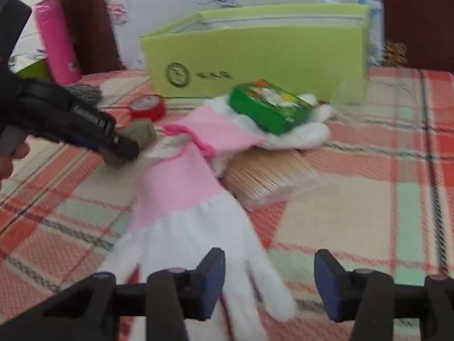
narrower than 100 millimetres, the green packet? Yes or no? Yes.
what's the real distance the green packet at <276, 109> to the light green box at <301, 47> Roughly 92 millimetres.
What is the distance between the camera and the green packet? Roughly 297 millimetres.
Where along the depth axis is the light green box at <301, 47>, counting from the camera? Roughly 341 millimetres.
